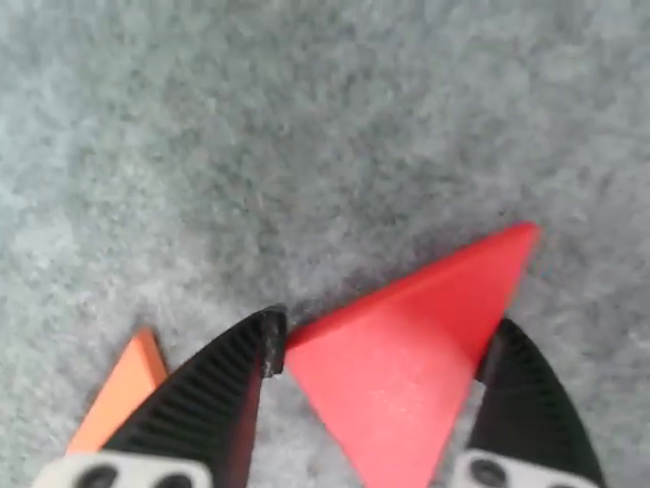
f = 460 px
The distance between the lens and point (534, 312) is 111mm.
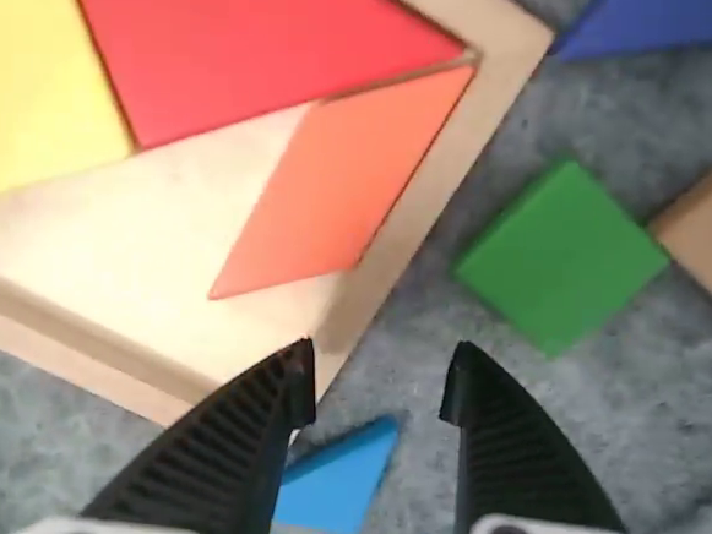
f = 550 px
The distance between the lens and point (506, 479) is 87mm.
